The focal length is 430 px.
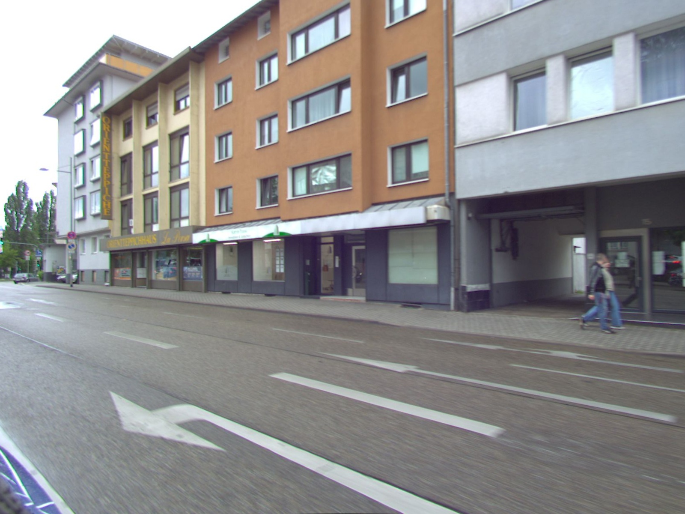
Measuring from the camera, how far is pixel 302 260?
18154 millimetres

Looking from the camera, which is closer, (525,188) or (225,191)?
(525,188)

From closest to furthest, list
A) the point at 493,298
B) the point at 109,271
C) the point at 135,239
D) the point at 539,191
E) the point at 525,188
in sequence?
the point at 525,188 → the point at 539,191 → the point at 493,298 → the point at 135,239 → the point at 109,271

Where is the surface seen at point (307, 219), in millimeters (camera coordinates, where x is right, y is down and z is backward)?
(-1399, -1436, -16972)

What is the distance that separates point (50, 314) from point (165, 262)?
1381 centimetres

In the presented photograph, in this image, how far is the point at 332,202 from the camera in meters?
16.0

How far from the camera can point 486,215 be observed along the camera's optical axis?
13235mm

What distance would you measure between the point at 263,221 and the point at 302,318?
23.8ft

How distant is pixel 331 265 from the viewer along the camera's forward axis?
834 inches

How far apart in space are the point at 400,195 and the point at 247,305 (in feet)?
24.6

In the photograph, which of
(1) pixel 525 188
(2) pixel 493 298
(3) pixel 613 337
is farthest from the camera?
(2) pixel 493 298

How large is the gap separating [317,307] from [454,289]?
502cm

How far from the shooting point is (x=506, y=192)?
1210 centimetres

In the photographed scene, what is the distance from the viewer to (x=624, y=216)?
11.7 metres

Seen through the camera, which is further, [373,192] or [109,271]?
[109,271]

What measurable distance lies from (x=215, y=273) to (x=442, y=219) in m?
14.0

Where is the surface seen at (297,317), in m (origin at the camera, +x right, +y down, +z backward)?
(-1.46, 1.91, -13.95)

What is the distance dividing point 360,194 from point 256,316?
17.8ft

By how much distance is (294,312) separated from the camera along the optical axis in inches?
578

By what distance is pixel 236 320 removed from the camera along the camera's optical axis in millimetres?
12472

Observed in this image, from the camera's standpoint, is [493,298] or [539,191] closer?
[539,191]

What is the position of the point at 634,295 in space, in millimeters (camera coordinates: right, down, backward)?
(9338, 1187, -13523)

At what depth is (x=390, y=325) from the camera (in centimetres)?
1192
